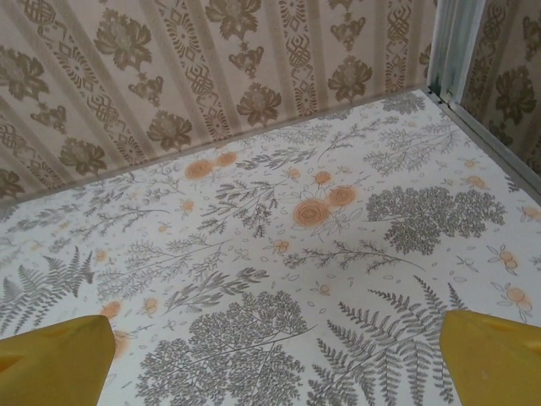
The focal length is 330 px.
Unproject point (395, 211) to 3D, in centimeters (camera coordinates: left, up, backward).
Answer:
(-12.9, -1.0, -34.7)

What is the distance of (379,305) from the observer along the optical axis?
0.286 meters

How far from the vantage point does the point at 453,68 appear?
0.477m

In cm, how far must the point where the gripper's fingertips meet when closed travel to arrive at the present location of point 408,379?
20.6

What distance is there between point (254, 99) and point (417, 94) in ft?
0.775

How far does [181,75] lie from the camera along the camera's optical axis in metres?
0.445

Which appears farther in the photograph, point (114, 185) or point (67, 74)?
point (114, 185)

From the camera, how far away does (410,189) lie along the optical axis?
0.363 meters

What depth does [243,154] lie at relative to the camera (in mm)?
463

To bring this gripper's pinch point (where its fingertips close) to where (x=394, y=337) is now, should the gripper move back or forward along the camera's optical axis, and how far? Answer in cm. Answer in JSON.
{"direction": "forward", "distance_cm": 17.3}

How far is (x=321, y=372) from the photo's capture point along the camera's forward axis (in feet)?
0.853

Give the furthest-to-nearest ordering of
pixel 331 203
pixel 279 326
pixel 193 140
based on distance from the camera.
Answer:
pixel 193 140 → pixel 331 203 → pixel 279 326

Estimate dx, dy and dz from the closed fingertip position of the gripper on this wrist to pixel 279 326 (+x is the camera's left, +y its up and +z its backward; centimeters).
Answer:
(-0.4, -7.3, -19.8)

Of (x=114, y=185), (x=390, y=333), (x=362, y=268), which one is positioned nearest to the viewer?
(x=390, y=333)

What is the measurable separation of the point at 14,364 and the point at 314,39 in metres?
0.466

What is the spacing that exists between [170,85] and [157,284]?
26.9cm

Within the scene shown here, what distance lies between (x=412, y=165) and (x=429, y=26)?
0.734 ft

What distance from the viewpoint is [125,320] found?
1.070ft

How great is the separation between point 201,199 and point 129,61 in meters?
0.200

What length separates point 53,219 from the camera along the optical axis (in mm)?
453

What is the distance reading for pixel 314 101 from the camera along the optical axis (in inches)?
20.11

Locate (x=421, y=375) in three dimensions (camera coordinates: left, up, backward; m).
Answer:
(-0.111, -0.130, -0.244)

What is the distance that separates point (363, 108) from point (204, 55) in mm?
232

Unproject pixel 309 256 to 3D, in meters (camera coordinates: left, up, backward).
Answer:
(-0.037, -0.054, -0.333)

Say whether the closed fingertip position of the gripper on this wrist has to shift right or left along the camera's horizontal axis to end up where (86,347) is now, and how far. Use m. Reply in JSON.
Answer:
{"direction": "left", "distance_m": 0.048}

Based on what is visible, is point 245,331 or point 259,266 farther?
point 259,266

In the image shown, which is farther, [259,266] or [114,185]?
[114,185]
